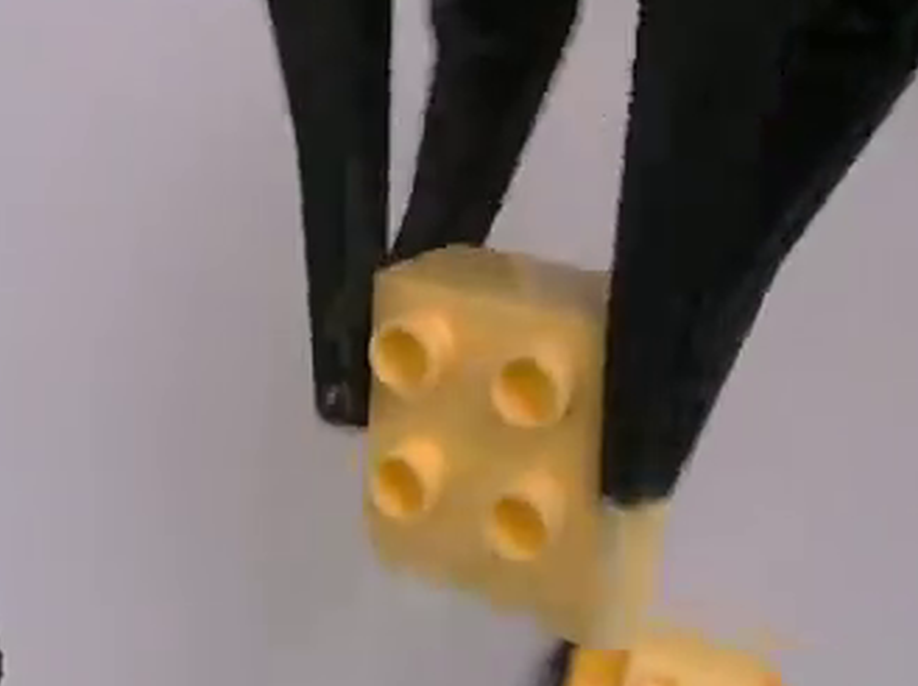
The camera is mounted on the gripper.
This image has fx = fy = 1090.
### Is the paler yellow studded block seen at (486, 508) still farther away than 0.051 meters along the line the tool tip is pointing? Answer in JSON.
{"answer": false}

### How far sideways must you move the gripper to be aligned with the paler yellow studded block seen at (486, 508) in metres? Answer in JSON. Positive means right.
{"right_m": -0.004}

